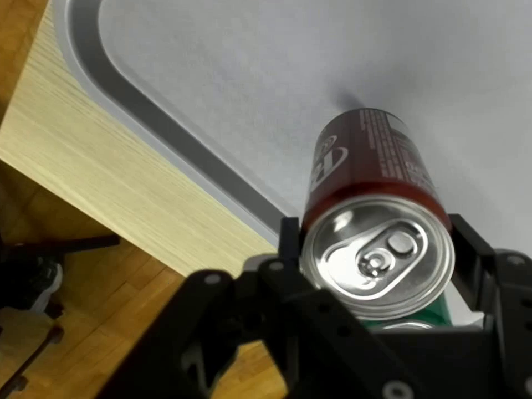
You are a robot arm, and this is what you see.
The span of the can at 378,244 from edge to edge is 5.0 cm.
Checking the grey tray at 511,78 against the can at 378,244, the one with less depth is the can.
